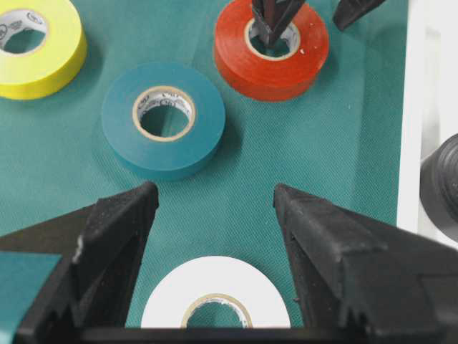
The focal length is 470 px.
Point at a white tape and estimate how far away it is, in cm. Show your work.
Position in the image: (215, 290)
Edge pixels: (152, 292), (277, 291)
Apparent span = √((277 - 152)² + (292 - 291)²) = 125 px
Real span ≈ 6.4 cm
Distance = focal length × real span / apparent span = 470 × 6.4 / 125 = 24.1 cm
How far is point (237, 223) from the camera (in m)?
0.270
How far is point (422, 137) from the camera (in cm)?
29.8
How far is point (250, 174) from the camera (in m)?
0.282
